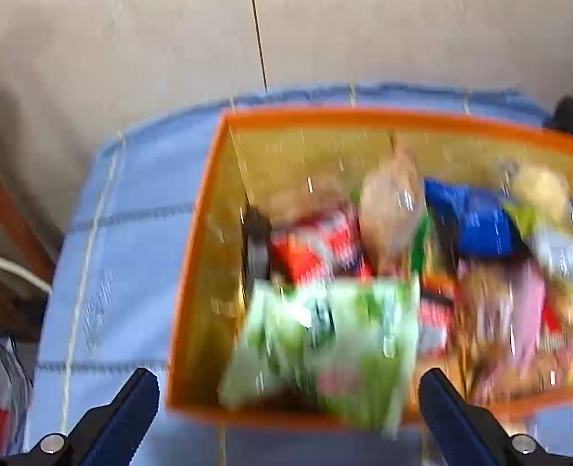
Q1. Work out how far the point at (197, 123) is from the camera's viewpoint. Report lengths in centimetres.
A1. 42.0

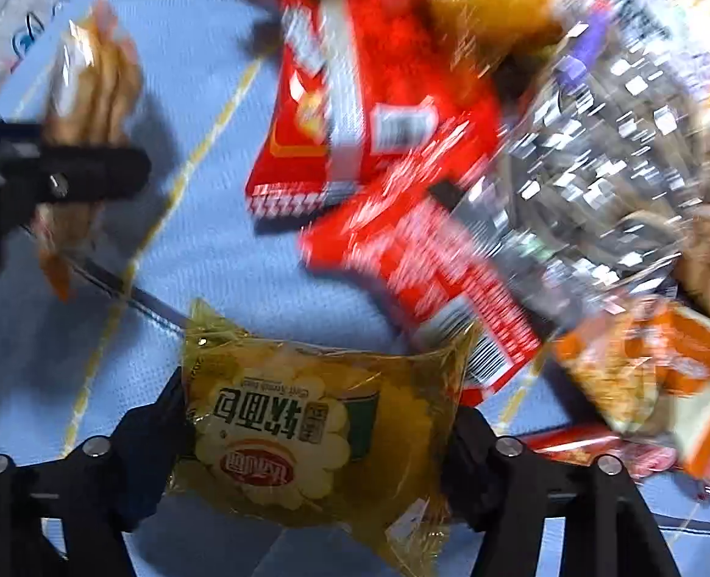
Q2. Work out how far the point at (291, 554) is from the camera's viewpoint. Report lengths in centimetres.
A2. 12.5

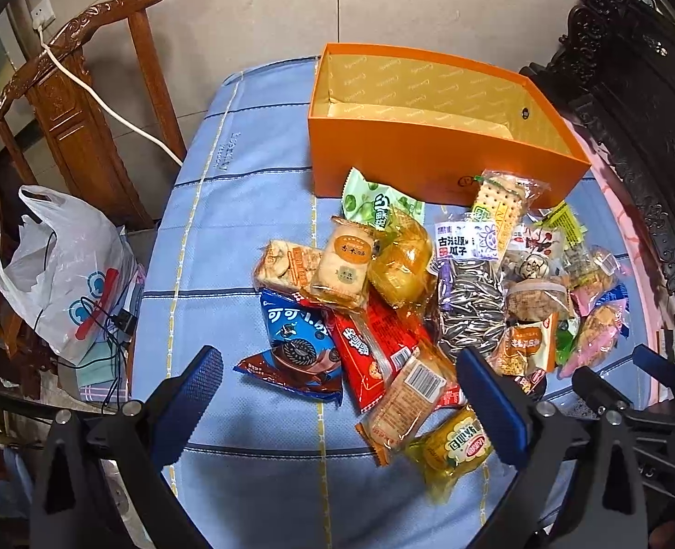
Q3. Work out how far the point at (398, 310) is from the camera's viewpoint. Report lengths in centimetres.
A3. 21.2

